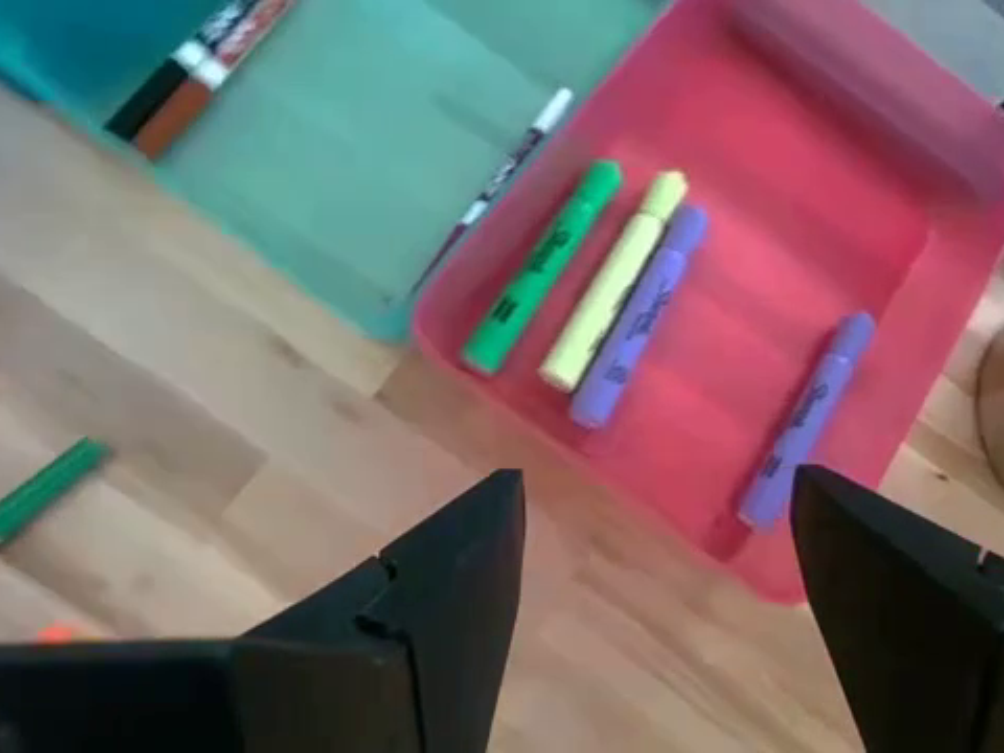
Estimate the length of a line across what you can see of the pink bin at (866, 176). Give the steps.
Actual size ≈ 25.0 cm
Edges: (592, 474), (910, 43)
Size in the image = √((910 - 592)² + (474 - 43)²) = 536 px
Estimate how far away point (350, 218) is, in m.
0.312
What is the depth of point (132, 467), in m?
0.275
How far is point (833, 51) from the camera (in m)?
0.335
